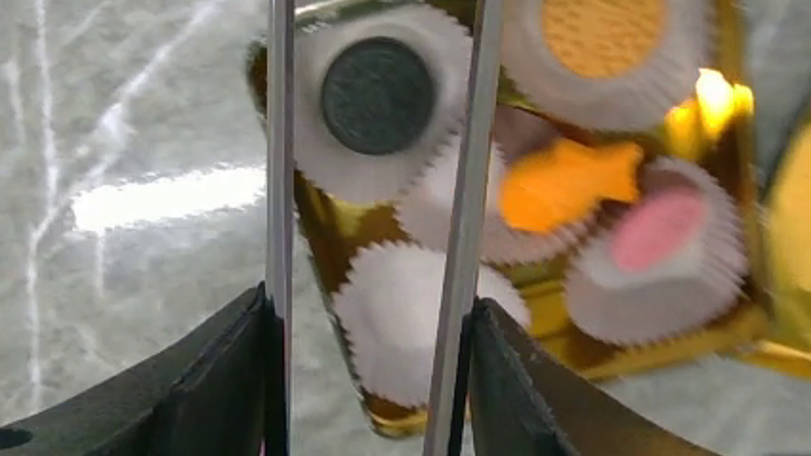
### sideways move needed to align with the orange fish-shaped cookie @ 554,186 (cm)? Tell me briefly.
6.4 cm to the right.

### sideways move needed to align with the round orange biscuit @ 602,10 (cm)? Tell me briefly.
8.0 cm to the right.

### What is the depth gap between the gripper fingertips and the orange fish-shaped cookie @ 554,186, along the approach direction only (cm)? Tell me briefly.
11.5 cm.

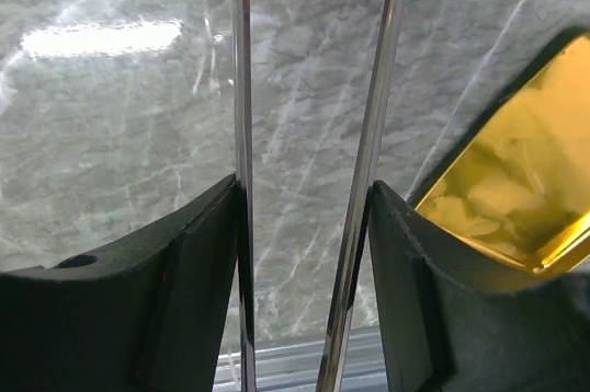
### sideways move needed to align with the gold tray @ 569,160 (cm)? Tell me briefly.
18.6 cm to the right.

### What is the depth gap between the gripper fingertips and the gold tray @ 569,160, along the approach direction only (cm)? Tell me briefly.
10.6 cm.

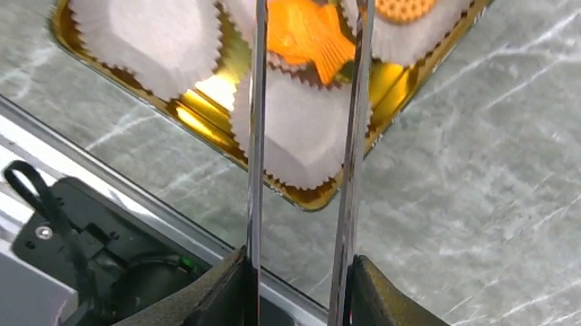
### sideways move needed to align with the gold tray @ 201,111 (cm)? Tell me briefly.
6.5 cm to the left.

### What is the depth gap between the gripper fingertips and the gold tray @ 201,111, along the approach direction only (cm)? Tell me briefly.
12.7 cm.

